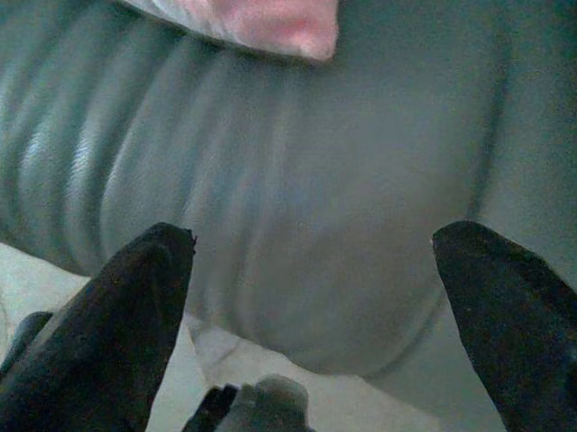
i need the depth for point (402, 117)
In millimeters, please. Roughly is fine. Number only.
164
Need the closer of point (173, 96) and point (467, 337) to the camera.
point (467, 337)
For my depth test, please say which of point (215, 114) and point (508, 271) is the farther object.
point (215, 114)
Depth estimate for point (273, 77), please. In millimeters, please. Roughly is fine. Number only.
168
In this picture, how far from the camera is point (224, 188)? In millimeters, please. Roughly is fine. Number only.
166
How distant is point (273, 77) from point (402, 117)? In millimeters, please. Roughly is fine. Number only.
62
